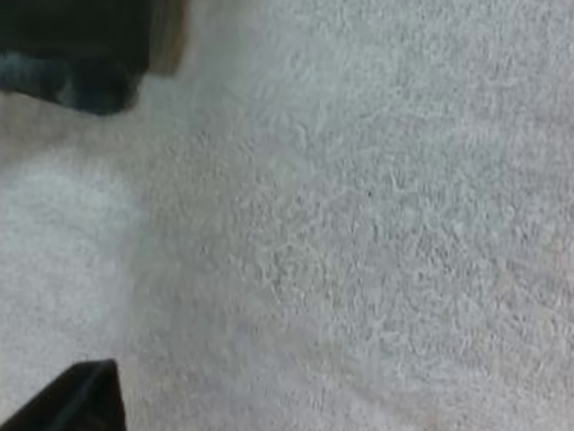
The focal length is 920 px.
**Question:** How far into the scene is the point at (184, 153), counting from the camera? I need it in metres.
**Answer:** 0.462 m

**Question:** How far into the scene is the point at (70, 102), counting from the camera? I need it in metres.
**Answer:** 0.486 m

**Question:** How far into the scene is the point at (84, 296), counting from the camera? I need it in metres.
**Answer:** 0.483 m

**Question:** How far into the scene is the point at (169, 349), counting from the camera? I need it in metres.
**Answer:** 0.445 m

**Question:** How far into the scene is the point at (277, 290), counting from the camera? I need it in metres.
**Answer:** 0.416 m

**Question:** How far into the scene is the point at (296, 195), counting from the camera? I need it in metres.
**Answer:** 0.420 m

